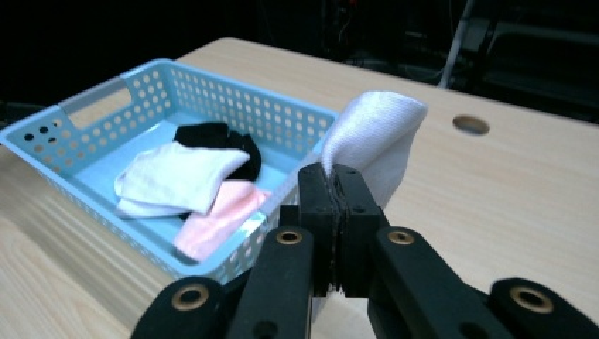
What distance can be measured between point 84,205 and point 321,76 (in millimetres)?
410

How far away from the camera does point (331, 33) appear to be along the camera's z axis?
1.94m

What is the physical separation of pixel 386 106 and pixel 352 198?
57 mm

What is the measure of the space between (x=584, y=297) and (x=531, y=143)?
21.8 cm

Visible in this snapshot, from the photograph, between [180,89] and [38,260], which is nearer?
[38,260]

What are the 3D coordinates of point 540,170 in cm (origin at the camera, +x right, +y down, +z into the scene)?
(29.4, 0.1, 37.1)

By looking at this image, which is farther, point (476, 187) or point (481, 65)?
point (481, 65)

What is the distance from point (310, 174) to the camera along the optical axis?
111 millimetres

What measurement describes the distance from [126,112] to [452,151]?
43.4 cm

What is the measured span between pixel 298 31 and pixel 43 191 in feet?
4.72

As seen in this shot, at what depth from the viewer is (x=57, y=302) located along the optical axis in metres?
0.27

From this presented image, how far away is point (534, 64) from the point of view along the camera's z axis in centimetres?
100.3

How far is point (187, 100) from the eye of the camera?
447 mm

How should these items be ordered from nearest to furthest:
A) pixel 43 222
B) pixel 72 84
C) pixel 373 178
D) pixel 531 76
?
pixel 373 178 → pixel 43 222 → pixel 531 76 → pixel 72 84

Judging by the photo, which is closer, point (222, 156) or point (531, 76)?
point (222, 156)

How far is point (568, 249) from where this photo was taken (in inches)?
11.53

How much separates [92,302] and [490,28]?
3.948 feet

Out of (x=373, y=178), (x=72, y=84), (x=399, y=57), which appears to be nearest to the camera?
(x=373, y=178)

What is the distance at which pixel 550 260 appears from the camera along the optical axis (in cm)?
28.5

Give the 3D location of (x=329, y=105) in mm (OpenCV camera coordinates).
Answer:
(49, -101, 486)

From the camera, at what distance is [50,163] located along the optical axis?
1.149 ft

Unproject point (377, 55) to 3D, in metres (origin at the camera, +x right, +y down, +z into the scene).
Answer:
(0.496, -0.713, 1.925)

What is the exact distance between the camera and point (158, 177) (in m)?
0.33
